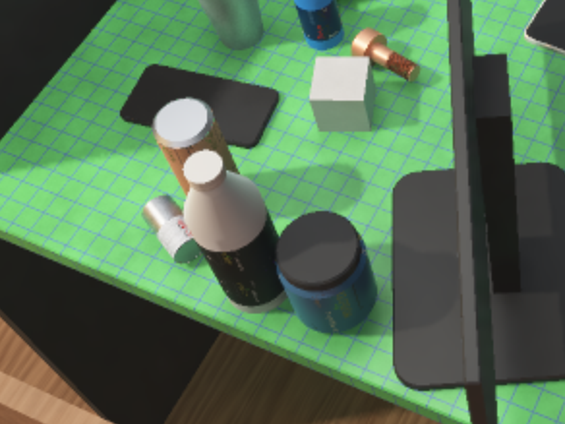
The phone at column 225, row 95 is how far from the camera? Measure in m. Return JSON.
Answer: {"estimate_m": 1.123}
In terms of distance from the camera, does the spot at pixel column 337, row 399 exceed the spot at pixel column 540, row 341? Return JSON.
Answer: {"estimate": true}
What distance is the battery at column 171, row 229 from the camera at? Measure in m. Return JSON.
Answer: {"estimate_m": 1.022}
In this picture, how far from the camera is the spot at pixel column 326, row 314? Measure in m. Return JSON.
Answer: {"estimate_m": 0.930}
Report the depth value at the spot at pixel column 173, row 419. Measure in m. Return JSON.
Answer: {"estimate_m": 1.855}
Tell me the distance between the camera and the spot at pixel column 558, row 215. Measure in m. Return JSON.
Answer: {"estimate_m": 0.968}
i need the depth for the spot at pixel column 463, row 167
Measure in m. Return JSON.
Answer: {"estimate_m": 0.543}
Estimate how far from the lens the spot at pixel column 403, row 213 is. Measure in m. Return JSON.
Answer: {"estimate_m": 1.005}
